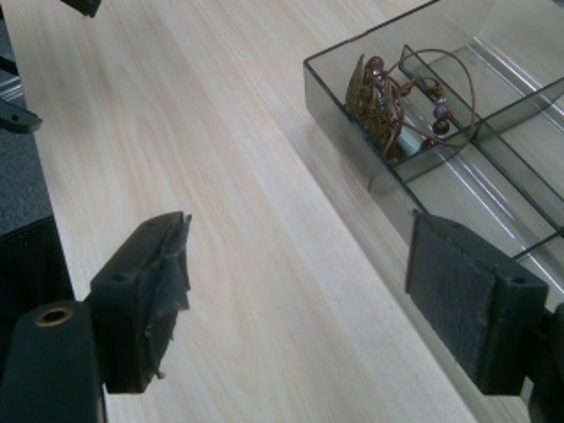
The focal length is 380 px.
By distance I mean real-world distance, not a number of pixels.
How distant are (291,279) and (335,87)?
10.1 cm

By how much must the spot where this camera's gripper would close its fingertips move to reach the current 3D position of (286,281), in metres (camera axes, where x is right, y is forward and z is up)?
(-0.001, 0.070, -0.027)

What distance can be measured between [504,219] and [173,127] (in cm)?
18.3

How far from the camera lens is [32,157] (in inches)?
40.18

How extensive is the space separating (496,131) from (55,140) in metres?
0.247

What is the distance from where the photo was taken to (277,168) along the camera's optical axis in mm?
210

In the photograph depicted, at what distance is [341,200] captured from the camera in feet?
0.651

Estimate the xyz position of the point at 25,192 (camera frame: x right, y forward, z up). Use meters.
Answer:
(-0.681, 0.977, 0.049)

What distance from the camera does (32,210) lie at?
953mm

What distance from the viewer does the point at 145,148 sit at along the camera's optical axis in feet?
0.732

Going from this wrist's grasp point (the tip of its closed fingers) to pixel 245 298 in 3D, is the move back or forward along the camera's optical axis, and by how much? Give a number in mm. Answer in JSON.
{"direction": "forward", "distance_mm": 68}

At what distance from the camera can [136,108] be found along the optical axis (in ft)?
0.777

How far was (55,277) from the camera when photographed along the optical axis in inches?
11.98

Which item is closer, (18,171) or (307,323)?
(307,323)

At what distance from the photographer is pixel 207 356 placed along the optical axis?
0.171 meters

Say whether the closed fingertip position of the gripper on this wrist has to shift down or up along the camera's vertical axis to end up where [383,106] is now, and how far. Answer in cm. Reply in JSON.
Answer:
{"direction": "up", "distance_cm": 5.5}

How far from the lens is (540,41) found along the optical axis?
0.711ft

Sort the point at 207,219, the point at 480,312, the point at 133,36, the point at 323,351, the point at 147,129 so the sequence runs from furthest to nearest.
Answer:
1. the point at 133,36
2. the point at 147,129
3. the point at 207,219
4. the point at 323,351
5. the point at 480,312

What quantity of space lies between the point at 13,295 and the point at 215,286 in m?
0.207

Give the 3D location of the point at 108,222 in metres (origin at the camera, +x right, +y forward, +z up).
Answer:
(-0.095, 0.204, -0.006)

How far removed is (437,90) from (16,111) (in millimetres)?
211

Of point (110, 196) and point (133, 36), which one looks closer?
point (110, 196)

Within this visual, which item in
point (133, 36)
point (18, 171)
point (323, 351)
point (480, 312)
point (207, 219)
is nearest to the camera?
point (480, 312)

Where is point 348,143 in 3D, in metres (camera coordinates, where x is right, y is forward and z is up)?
(0.030, 0.180, 0.032)

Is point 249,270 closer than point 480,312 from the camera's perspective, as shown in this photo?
No

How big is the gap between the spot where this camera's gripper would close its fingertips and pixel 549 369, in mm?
66

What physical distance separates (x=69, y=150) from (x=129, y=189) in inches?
2.08
